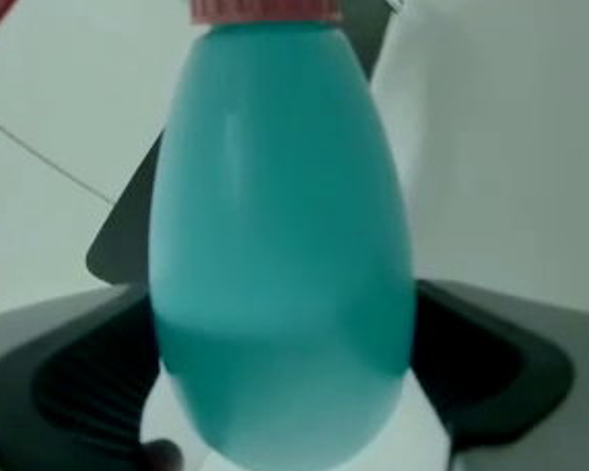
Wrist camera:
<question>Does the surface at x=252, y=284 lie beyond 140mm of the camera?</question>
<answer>No</answer>
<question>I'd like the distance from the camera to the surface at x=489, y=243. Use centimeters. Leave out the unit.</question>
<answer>23.1</answer>
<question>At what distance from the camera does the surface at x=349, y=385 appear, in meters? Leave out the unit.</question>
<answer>0.091</answer>
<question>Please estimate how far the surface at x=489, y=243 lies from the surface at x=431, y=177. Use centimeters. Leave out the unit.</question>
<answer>10.3</answer>
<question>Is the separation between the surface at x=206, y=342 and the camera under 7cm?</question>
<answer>No</answer>
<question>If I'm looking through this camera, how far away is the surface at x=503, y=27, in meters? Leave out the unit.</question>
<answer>0.267</answer>
